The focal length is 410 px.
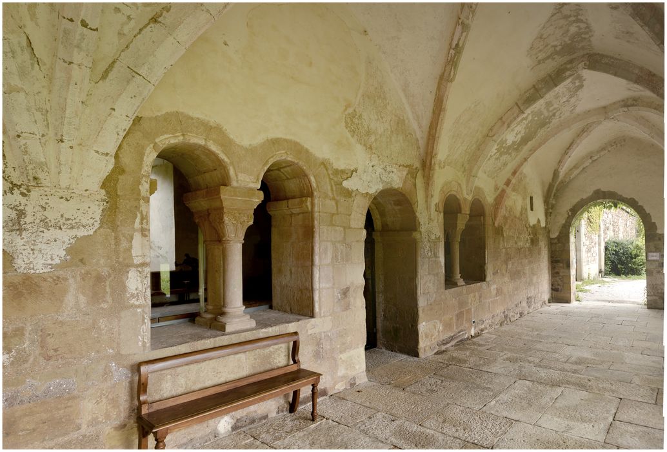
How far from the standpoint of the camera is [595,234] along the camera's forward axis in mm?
16984

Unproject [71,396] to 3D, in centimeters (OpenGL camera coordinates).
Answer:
(-137, -89, -213)

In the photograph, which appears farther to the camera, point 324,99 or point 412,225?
point 412,225

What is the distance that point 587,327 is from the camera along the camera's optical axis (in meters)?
6.39

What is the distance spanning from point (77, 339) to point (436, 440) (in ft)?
7.46

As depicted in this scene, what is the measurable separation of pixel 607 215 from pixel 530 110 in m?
18.5

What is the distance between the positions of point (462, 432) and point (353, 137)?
2.62 meters

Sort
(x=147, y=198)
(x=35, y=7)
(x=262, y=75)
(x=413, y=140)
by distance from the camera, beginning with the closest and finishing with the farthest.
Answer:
(x=35, y=7) < (x=147, y=198) < (x=262, y=75) < (x=413, y=140)

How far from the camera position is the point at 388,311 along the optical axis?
16.2 feet

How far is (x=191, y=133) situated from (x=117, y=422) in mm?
1775

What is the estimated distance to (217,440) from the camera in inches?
105

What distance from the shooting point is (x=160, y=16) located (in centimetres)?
217

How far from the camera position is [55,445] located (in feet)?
6.79

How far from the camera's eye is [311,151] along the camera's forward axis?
138 inches

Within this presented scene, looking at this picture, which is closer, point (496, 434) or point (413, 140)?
point (496, 434)

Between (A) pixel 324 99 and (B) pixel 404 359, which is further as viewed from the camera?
(B) pixel 404 359

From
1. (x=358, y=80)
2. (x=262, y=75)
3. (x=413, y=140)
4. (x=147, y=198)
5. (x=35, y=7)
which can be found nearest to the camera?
(x=35, y=7)

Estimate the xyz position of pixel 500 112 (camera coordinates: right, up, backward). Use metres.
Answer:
(2.19, 1.49, -5.34)

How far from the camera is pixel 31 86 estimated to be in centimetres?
197

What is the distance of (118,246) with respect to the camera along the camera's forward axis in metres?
2.33

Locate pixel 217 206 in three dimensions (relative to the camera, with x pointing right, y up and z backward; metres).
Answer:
(-0.85, 0.14, -2.96)

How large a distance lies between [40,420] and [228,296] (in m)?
1.27

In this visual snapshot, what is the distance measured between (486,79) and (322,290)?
311cm
